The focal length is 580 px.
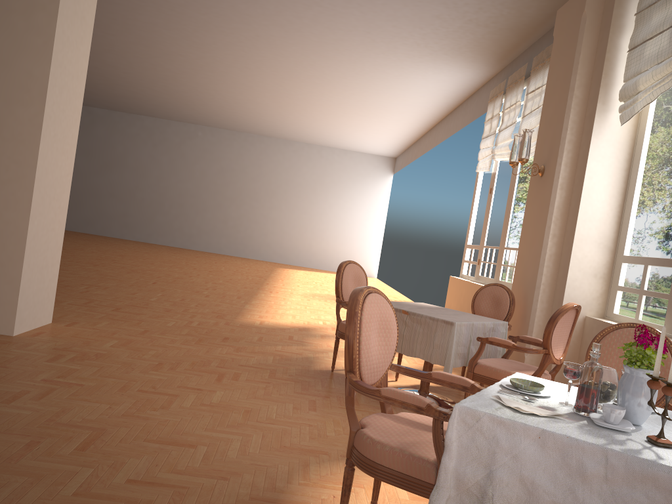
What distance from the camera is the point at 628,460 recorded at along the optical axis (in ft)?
4.80

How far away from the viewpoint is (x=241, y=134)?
1879 cm

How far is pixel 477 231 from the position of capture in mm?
8434

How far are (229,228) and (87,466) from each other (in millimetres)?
16752

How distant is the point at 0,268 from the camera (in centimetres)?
432

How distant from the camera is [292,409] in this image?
3.64 metres

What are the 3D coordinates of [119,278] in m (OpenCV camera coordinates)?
(-3.23, 0.29, 8.68)

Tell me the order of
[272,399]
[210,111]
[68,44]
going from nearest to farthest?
[272,399]
[68,44]
[210,111]

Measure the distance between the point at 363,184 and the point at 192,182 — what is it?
5.52m

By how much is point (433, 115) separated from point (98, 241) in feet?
31.0

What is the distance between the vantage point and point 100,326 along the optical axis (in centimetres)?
515

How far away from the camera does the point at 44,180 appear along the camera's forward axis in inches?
176

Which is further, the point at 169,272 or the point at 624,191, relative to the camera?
the point at 169,272

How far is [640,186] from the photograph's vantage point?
14.5ft

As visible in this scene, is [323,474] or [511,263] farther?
[511,263]

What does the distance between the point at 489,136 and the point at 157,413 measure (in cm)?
660

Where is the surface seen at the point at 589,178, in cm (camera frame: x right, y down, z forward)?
(199, -63, 457)

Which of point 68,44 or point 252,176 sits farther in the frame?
point 252,176

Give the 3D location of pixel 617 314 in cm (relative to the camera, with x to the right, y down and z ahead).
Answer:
(215, 42, 443)

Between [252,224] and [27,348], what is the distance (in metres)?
15.0

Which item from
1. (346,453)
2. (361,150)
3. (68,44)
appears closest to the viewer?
(346,453)

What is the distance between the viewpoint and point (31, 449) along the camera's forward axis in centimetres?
249

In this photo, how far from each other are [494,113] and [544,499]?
24.7ft
